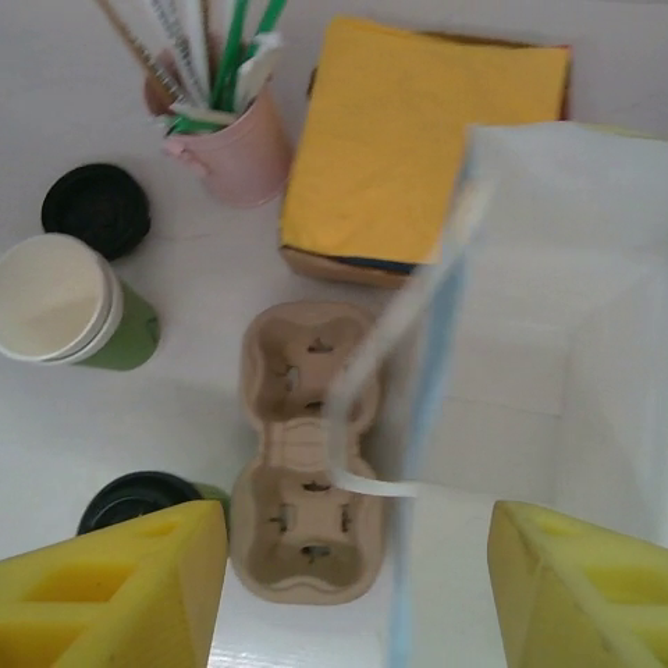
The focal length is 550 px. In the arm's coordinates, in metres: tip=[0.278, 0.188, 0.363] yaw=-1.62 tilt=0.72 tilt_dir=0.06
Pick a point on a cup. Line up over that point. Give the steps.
Cup: at (54, 306)
Where the gripper would land: (398, 486)
Error right in the image: about -0.232 m
Error up in the image: about 0.120 m
Image right, in the arm's axes = (cos(yaw), sin(yaw)) = (cos(-1.62), sin(-1.62)) = (-0.049, -0.999)
Image up, in the arm's axes = (-sin(yaw), cos(yaw)) = (0.999, -0.049)
Move = error right * image right + error up * image up = -0.232 * (-0.049, -0.999) + 0.120 * (0.999, -0.049) = (0.131, 0.226) m
New position = tip + move = (0.278, 0.188) + (0.131, 0.226) = (0.409, 0.414) m
Distance to move = sqrt(0.131^2 + 0.226^2) = 0.261 m
Lined up before moving (within 0.02 m)? 0.261 >= 0.02, so no
